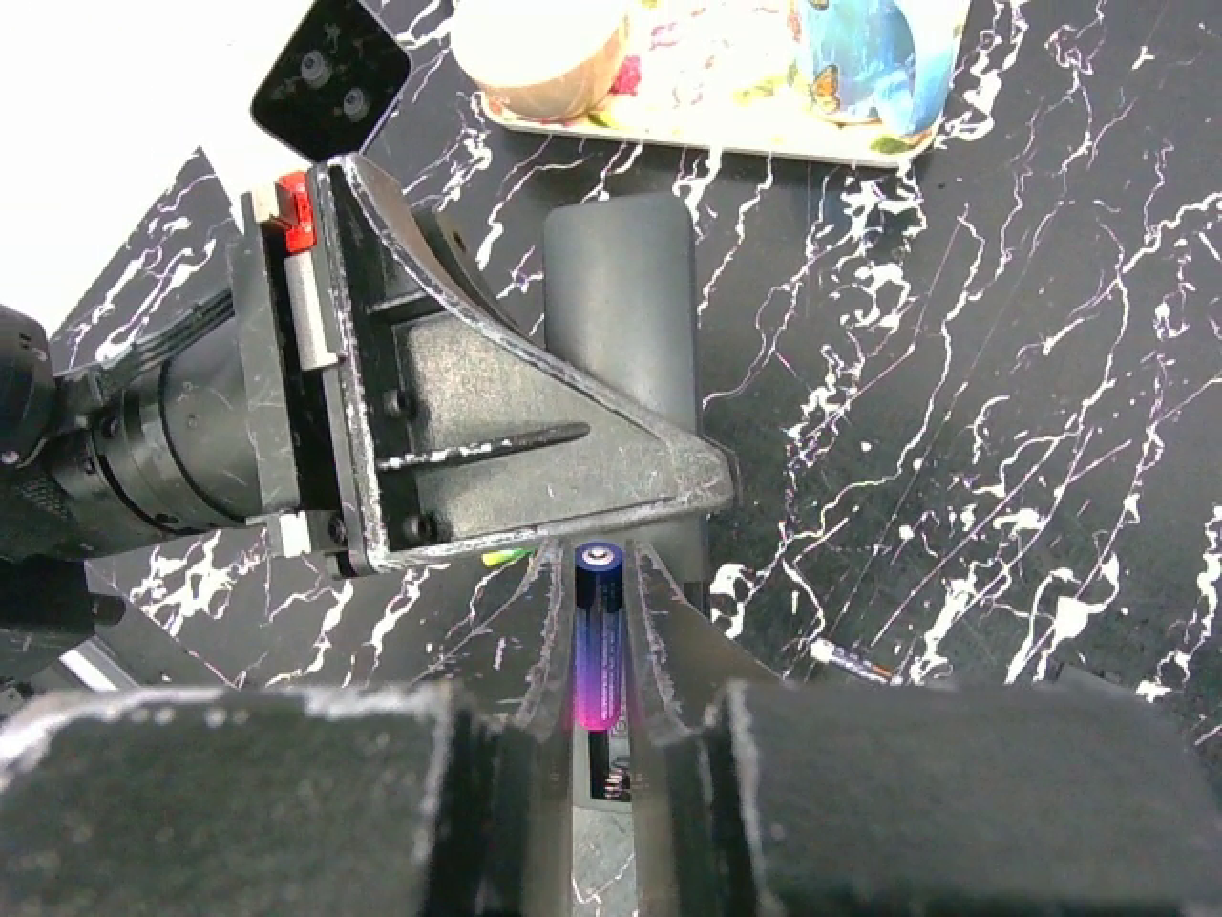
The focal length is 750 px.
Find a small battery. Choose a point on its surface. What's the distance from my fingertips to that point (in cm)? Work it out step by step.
Where the fingertips would meet: at (609, 564), depth ≈ 14.9 cm
Small battery: at (600, 562), depth ≈ 13.4 cm
Ahead = object depth − fingertip depth = 13.4 − 14.9 = -1.5 cm
Right of the fingertips ≈ -0.1 cm
Down from the fingertips ≈ -0.2 cm
Straight-line distance = √(ahead² + right² + down²) = √((-1.5)² + (-0.1)² + (-0.2)²) = 1.5 cm
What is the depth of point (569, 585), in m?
0.12
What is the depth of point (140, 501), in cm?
19.8
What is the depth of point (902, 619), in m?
0.36
